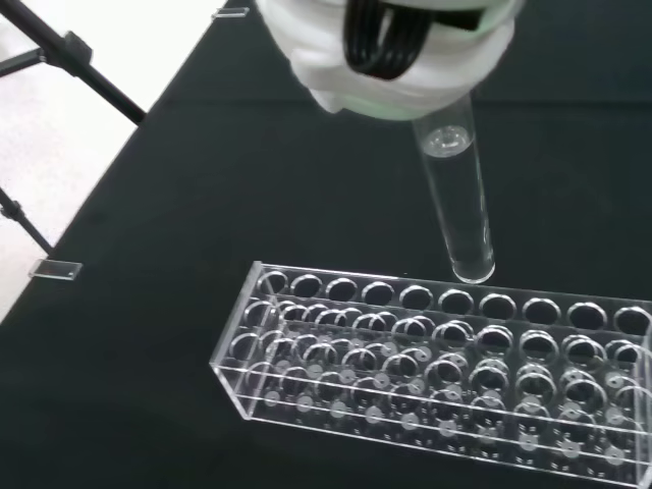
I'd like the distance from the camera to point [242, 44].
74.5 centimetres
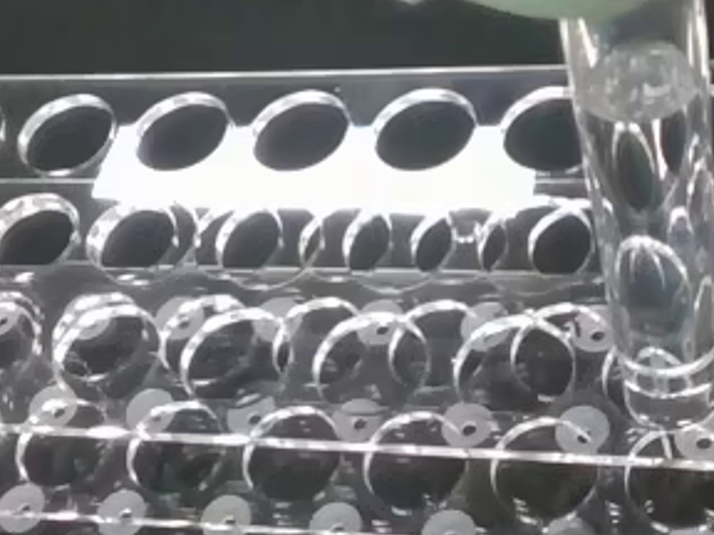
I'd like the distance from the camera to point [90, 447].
32.4 centimetres
